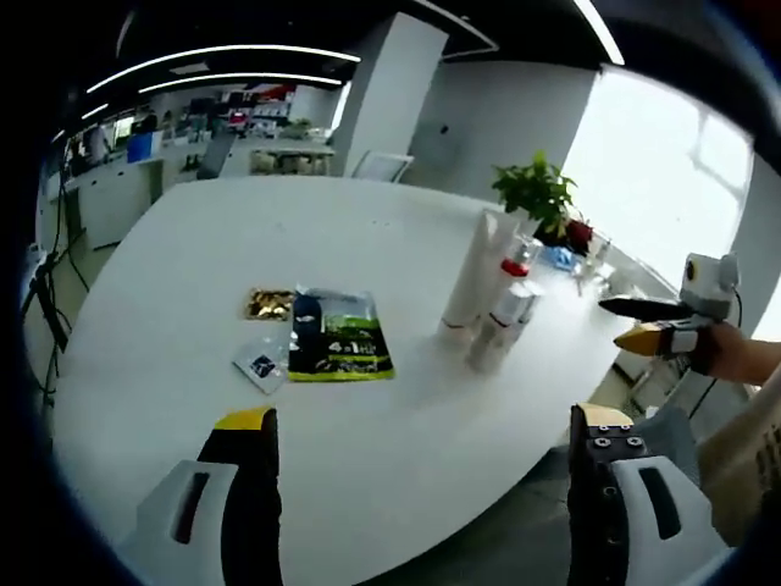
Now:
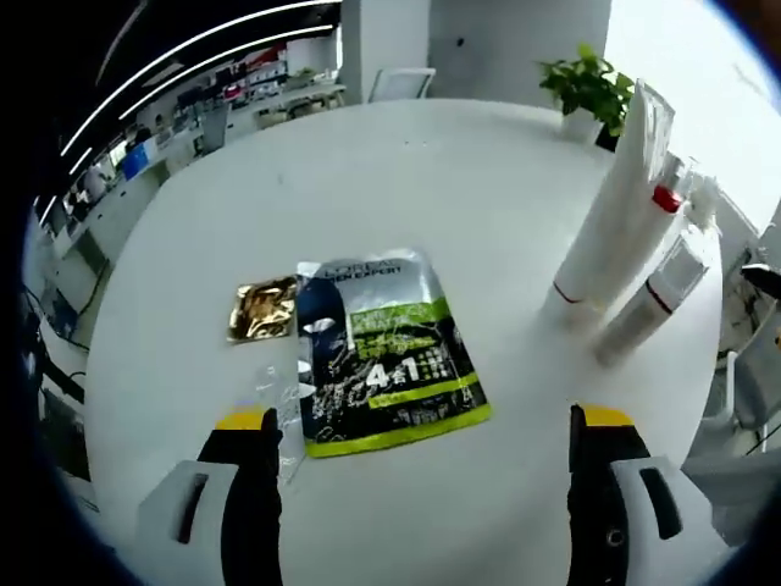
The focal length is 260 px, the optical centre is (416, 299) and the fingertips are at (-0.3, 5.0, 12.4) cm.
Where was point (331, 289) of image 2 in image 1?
[314, 302]
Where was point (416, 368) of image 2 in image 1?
[357, 347]
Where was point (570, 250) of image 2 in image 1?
[450, 296]
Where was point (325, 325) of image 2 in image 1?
[308, 319]
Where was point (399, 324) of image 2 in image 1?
[351, 326]
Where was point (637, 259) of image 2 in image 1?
[494, 304]
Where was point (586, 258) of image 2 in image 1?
[459, 301]
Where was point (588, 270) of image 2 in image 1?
[461, 308]
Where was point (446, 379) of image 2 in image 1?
[372, 355]
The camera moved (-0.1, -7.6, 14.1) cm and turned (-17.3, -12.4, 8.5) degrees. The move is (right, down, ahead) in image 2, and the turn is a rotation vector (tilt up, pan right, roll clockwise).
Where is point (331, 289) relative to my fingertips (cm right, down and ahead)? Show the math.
Same point in image 1: (314, 302)
Lens distortion: small
Without the rotation = (314, 302) rotated by (17.3, 12.4, -8.5) degrees = (368, 234)
Shift in y = 234 - 289 = -55 px
Pixels from centre = 234 - 299 = -65 px
Depth = (focal length · move down - pixels from centre · move ahead) / shift = (260 · (-7.6) - (-65) · 14.1) / (-55) = (-1976 - (-916.5)) / (-55) = -1059.5 / (-55) = 19.3 cm
Right of the camera ≈ -6.6 cm
Down from the camera ≈ -0.7 cm
From the fingertips = (right, down, depth) - fingertips = (-6.6, -0.7, 19.3) - (-0.3, 5.0, 12.4) = (-6.3, -5.7, 6.9) cm
If I closed now, would that point be between the fingertips? no
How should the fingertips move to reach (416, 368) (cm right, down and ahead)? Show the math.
Same point in image 1: (357, 347)
Lens distortion: small
Without the rotation = (357, 347) rotated by (17.3, 12.4, -8.5) degrees = (417, 271)
Shift in y = 271 - 368 = -97 px
Pixels from centre = 271 - 299 = -28 px
Depth = (focal length · move down - pixels from centre · move ahead) / shift = (260 · (-7.6) - (-28) · 14.1) / (-97) = (-1976 - (-394.8)) / (-97) = -1581.2 / (-97) = 16.3 cm
Right of the camera = (x - centre x) · depth / focal length = (416 - 416) · 16.3 / 260 = 0.0 cm
Down from the camera = (y - centre y) · depth / focal length = (368 - 299) · 16.3 / 260 = 4.3 cm
From the fingertips = (right, down, depth) - fingertips = (0.0, 4.3, 16.3) - (-0.3, 5.0, 12.4) = (0.3, -0.7, 3.9) cm
If I closed now, would that point be between the fingertips? no
